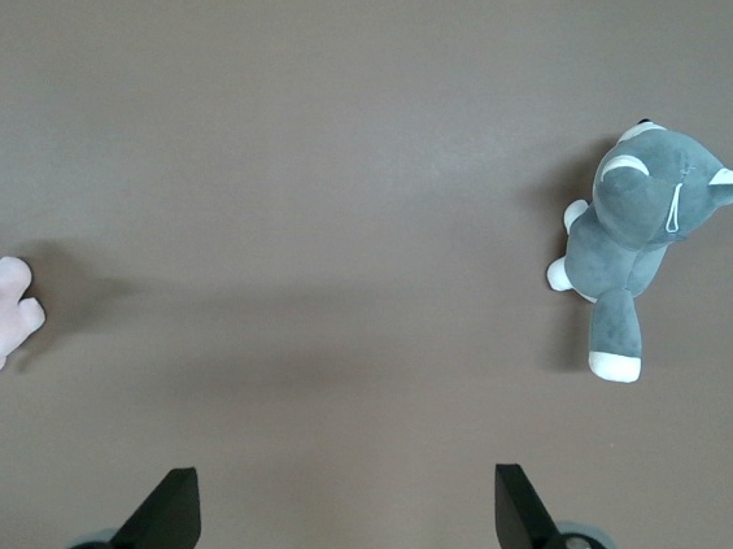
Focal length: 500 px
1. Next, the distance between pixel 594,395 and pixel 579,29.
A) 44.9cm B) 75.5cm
A)
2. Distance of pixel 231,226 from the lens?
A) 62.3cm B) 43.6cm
A)
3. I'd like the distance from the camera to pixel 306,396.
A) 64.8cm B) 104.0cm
A)
